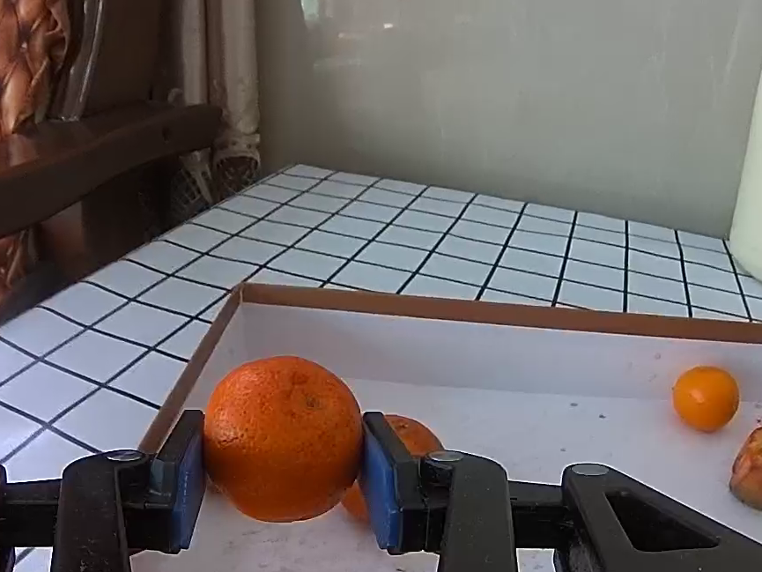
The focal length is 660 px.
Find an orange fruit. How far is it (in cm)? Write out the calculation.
Pixel: (282, 437)
Opposite edges: (282, 357), (282, 521)
Size in the image = 521 - 357 = 164 px
Actual size ~ 3.5 cm
Distance = focal length * actual size / size in the image = 660 * 3.5 / 164 = 14.1 cm
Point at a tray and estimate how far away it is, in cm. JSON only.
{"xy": [536, 390], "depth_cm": 30.1}
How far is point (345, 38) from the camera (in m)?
0.652
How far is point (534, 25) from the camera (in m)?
0.557
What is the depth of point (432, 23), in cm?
60.4
